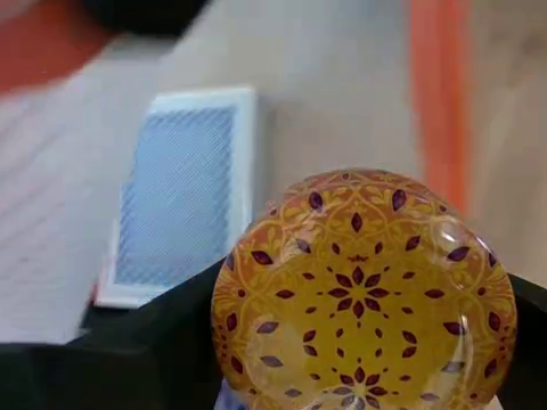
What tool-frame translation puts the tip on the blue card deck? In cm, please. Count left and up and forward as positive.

6.8, 0.4, 6.3

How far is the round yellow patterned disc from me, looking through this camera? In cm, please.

6.9

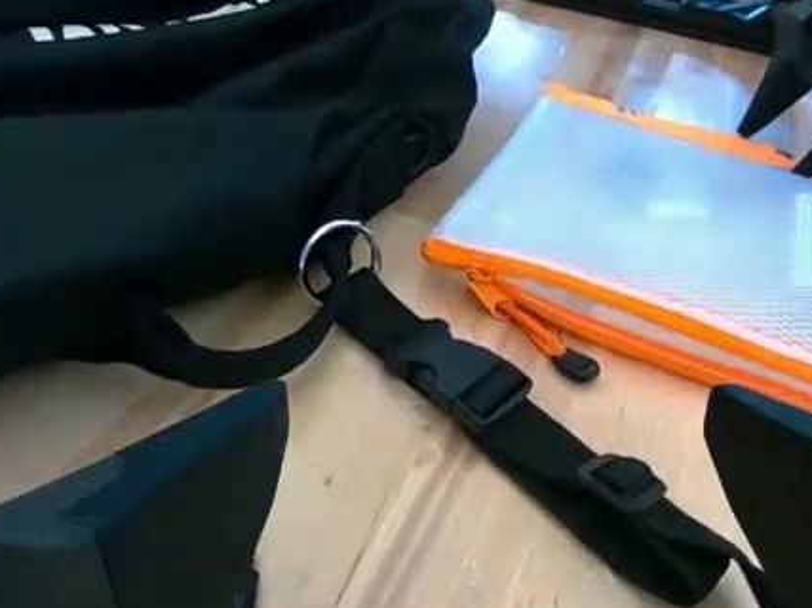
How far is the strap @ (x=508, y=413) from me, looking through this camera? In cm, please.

22.4

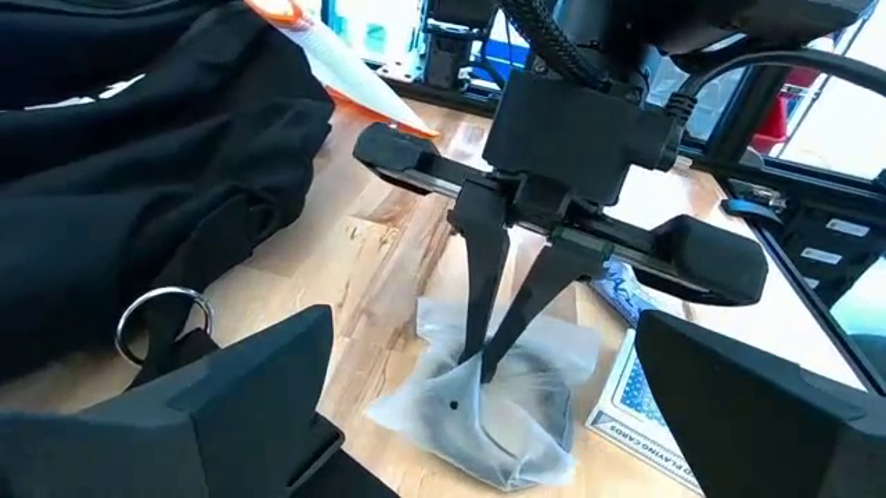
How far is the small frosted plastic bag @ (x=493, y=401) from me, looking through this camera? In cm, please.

22.2

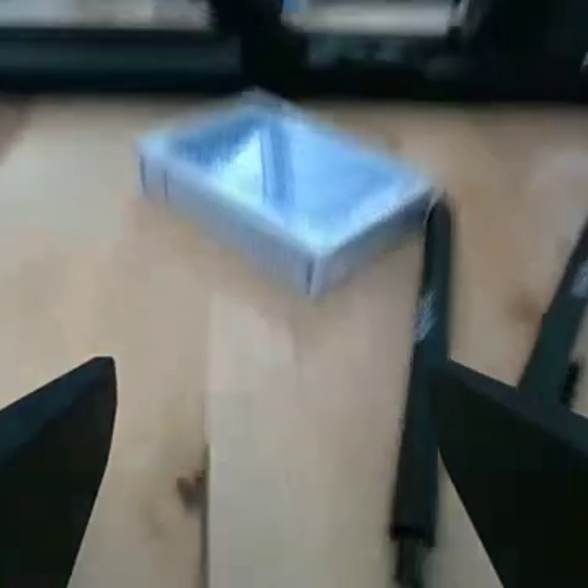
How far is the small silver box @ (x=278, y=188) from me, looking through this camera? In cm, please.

18.5

